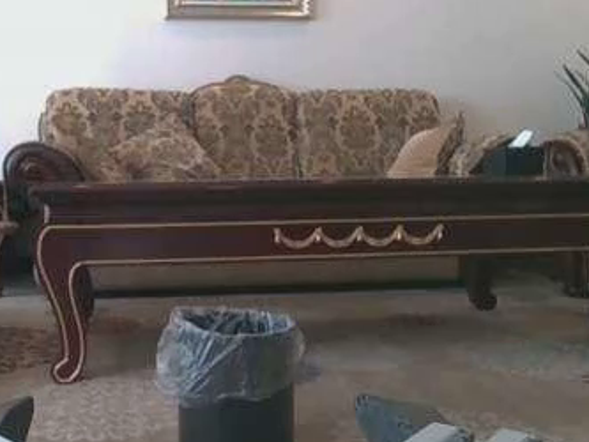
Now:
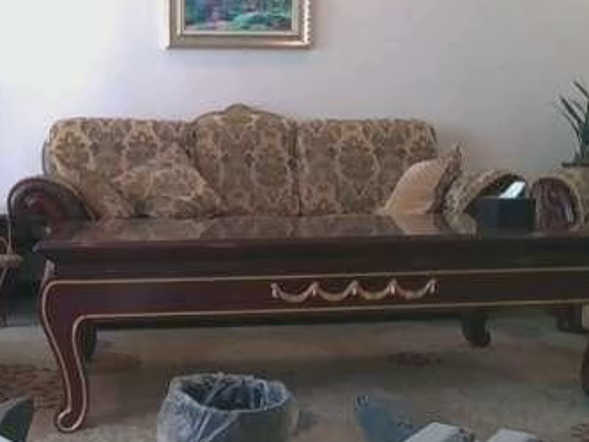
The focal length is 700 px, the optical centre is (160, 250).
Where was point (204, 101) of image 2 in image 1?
[202, 73]
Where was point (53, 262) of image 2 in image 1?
[49, 206]
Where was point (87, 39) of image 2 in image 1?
[84, 10]
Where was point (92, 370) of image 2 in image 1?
[90, 330]
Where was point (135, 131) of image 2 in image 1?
[133, 101]
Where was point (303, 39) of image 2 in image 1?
[303, 10]
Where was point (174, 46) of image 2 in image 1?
[172, 17]
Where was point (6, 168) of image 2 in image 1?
[2, 141]
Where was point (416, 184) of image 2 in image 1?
[419, 152]
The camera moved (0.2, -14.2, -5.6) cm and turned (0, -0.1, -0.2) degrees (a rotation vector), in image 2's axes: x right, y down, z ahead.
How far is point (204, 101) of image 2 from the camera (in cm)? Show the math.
Match in image 1: (202, 73)
Lens distortion: small
Without the rotation = (202, 73) rotated by (0, 0.1, 0.2) degrees = (204, 73)
Shift in y = 73 - 101 = -28 px
Pixels from centre = 73 - 250 = -177 px
Depth = (focal length * move down - pixels from centre * move ahead) / shift = (700 * (-14.2) - (-177) * (-5.6)) / (-28) = (-9940 - 991.2) / (-28) = -10931.2 / (-28) = 390.4 cm
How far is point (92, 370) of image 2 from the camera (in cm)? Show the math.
Match in image 1: (90, 330)
Lens distortion: small
Without the rotation = (90, 330) rotated by (0, 0.1, 0.2) degrees = (91, 330)
Shift in y = 330 - 370 = -40 px
Pixels from centre = 330 - 250 = 80 px
Depth = (focal length * move down - pixels from centre * move ahead) / shift = (700 * (-14.2) - 80 * (-5.6)) / (-40) = (-9940 - (-448)) / (-40) = -9492 / (-40) = 237.3 cm
